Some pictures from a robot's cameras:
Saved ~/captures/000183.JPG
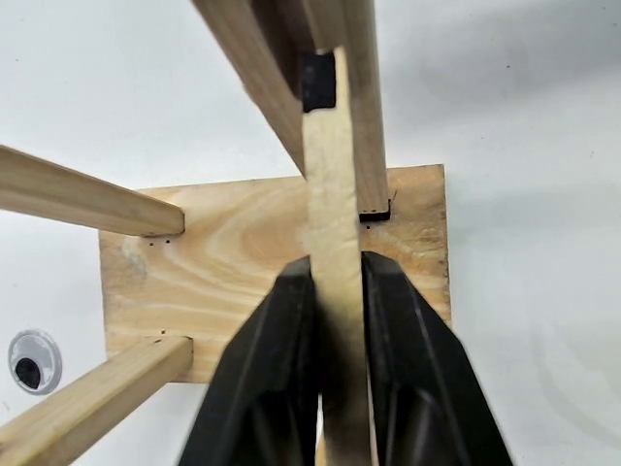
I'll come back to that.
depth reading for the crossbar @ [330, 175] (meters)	0.073
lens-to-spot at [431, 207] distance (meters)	0.134
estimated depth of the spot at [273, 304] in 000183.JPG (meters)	0.066
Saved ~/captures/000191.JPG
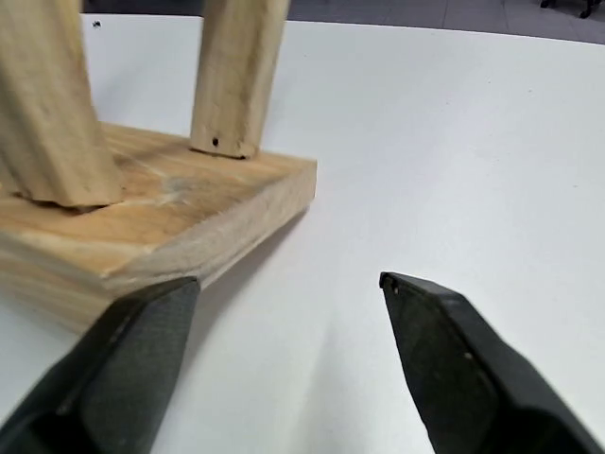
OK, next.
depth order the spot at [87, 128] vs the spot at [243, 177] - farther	spot at [243, 177]
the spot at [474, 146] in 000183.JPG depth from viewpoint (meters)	0.201
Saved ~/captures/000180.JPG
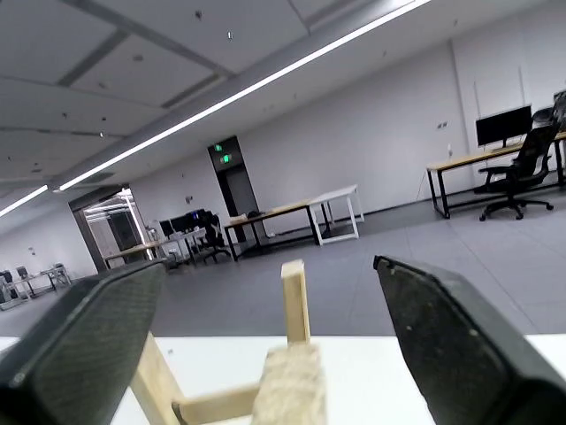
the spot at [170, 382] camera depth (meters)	0.254
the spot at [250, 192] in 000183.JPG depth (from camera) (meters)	0.156
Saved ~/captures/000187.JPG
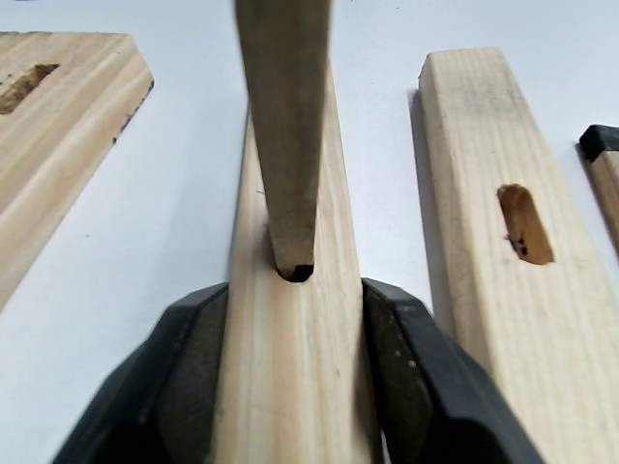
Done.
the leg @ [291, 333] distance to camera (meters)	0.085
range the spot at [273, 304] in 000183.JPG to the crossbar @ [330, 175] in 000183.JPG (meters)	0.034
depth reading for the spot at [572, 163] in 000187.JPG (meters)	0.145
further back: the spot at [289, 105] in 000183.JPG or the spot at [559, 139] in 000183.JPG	spot at [559, 139] in 000183.JPG
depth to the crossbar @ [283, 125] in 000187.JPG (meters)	0.050
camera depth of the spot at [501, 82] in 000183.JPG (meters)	0.198
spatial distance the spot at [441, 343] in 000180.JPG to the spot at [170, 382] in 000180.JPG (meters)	0.262
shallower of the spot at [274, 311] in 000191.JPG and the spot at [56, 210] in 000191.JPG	spot at [56, 210] in 000191.JPG
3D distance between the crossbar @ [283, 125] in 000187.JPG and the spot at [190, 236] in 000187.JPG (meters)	0.090
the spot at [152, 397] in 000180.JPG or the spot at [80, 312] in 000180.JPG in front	spot at [80, 312] in 000180.JPG
